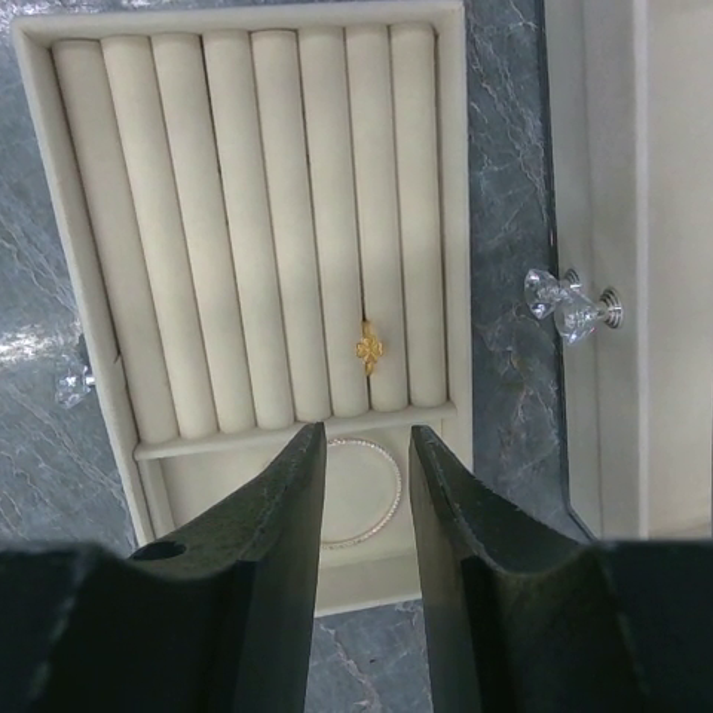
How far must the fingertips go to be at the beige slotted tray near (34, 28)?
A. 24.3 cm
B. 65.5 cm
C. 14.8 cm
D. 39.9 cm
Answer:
C
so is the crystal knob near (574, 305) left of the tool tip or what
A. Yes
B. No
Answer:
B
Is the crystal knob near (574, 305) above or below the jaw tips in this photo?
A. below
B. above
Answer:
B
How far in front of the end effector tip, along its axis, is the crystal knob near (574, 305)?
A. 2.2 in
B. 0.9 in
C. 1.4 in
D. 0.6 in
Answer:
A
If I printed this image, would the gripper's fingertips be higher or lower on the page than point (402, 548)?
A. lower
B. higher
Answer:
B
